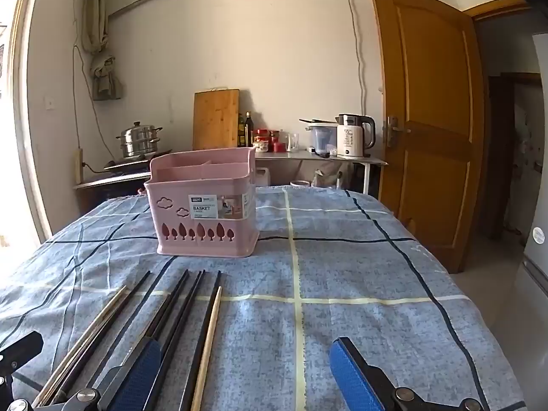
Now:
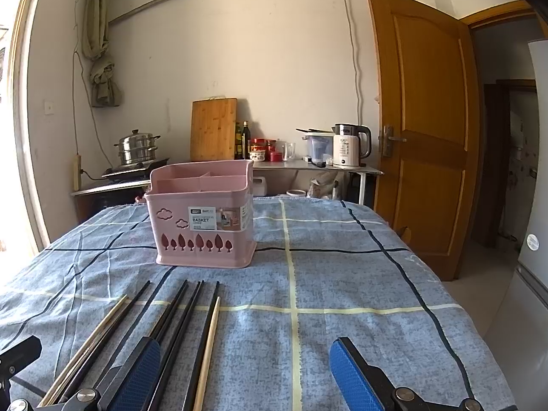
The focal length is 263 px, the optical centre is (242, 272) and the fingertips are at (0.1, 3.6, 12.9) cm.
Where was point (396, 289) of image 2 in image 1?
[403, 279]
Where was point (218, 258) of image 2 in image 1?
[220, 247]
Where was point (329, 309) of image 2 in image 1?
[334, 299]
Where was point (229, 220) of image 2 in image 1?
[231, 208]
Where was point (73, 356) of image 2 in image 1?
[71, 348]
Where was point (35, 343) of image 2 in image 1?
[37, 339]
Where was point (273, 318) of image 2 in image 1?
[276, 309]
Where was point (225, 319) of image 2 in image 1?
[226, 309]
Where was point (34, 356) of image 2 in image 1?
[36, 351]
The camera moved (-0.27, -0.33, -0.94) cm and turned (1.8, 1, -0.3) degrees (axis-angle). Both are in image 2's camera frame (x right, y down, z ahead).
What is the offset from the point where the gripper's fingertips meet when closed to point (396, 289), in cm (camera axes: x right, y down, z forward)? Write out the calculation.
In image 1: (403, 279)
Lens distortion: too large to triangulate
Depth ≈ 29.2 cm
Right of the camera ≈ 19.5 cm
Down from the camera ≈ 2.0 cm
From the fingertips = (right, down, depth) − fingertips = (19.5, 2.0, 29.2) − (0.1, 3.6, 12.9) = (19.4, -1.6, 16.3) cm
Is that point where the fingertips would close? no
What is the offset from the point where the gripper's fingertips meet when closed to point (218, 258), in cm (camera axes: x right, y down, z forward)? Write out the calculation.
In image 1: (220, 247)
Lens distortion: small
Without the rotation = (220, 247) rotated by (-1.8, -1, 0.3) degrees = (216, 255)
Parallax in y = 255 − 258 = -3 px, too small to triangulate
Depth ≈ 37.3 cm
Right of the camera = (x − centre x) × depth / focal length = (218 − 242) × 37.3 / 263 = -3.4 cm
Down from the camera = (y − centre y) × depth / focal length = (258 − 272) × 37.3 / 263 = -2.0 cm
From the fingertips = (right, down, depth) − fingertips = (-3.4, -2.0, 37.3) − (0.1, 3.6, 12.9) = (-3.5, -5.6, 24.4) cm
Is that point where the fingertips would close? no
